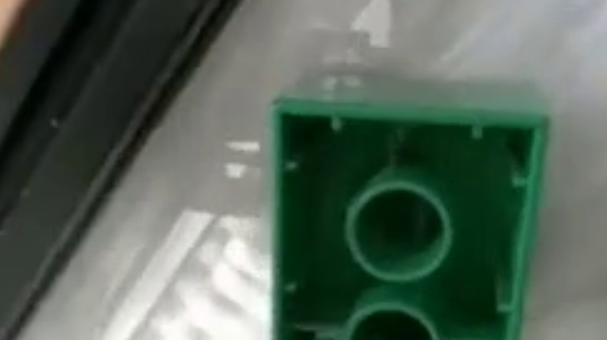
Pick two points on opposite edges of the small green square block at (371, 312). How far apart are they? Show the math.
Actual size ≈ 3.3 cm
Edges: (275, 306), (521, 322)
Apparent size = √((521 - 275)² + (322 - 306)²) = 247 px
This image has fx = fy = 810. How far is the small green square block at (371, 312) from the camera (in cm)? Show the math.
Depth = focal length × actual size / apparent size = 810 × 3.3 / 247 = 10.8 cm
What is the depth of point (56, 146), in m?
0.12
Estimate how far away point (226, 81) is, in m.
0.12
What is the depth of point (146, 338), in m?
0.14
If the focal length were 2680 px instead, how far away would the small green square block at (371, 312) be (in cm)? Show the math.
Depth = focal length × actual size / apparent size = 2680 × 3.3 / 247 = 35.8 cm
